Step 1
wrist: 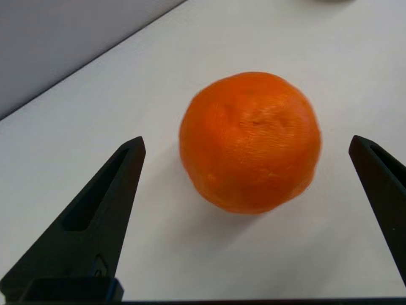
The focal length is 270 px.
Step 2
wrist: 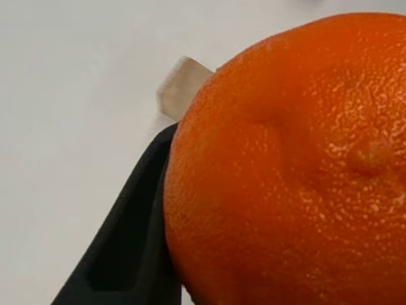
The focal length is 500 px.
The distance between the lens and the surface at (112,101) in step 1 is 20.7 cm.
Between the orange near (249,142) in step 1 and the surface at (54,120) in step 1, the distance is 15.5 cm.
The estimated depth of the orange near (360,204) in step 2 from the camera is 6.4 cm.
